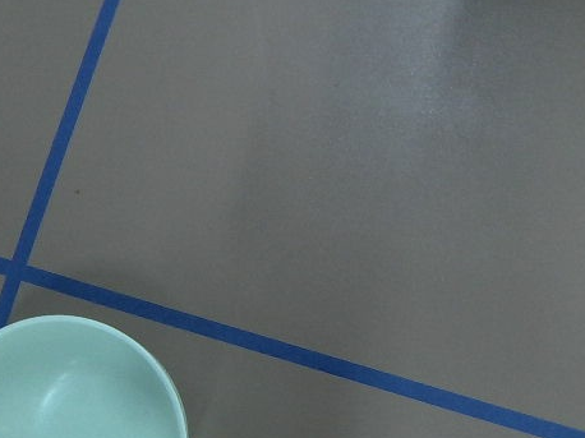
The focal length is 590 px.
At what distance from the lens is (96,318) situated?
1.164 feet

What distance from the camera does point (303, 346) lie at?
0.343 meters

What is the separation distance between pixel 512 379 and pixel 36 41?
0.359 meters

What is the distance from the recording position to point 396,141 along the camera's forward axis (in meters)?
0.358

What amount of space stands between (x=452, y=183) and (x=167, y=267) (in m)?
0.178

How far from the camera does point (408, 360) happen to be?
0.337 meters

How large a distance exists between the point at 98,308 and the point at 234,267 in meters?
0.085

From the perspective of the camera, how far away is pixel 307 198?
0.356 m

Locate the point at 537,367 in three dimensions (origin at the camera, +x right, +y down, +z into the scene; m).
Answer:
(0.141, 0.085, 0.331)

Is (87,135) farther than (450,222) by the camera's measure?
Yes

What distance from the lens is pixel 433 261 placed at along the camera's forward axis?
34.5cm

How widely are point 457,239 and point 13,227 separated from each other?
0.270 metres

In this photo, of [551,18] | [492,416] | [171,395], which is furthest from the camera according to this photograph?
[551,18]

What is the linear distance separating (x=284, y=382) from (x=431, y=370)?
0.086 m

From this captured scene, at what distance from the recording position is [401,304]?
343 mm

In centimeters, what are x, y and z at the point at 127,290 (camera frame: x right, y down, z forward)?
(-9.9, 4.3, 35.6)

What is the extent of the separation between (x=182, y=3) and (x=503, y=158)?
223mm

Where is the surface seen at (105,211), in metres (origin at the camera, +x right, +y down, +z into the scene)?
(-0.114, -0.004, 0.365)

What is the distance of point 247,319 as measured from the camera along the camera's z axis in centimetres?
34.8

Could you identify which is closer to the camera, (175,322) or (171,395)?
(171,395)

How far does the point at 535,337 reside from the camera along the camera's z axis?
0.334 metres

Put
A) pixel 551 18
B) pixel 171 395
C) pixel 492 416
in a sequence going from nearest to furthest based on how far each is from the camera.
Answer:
pixel 171 395 < pixel 492 416 < pixel 551 18

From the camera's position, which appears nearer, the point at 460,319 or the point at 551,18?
the point at 460,319
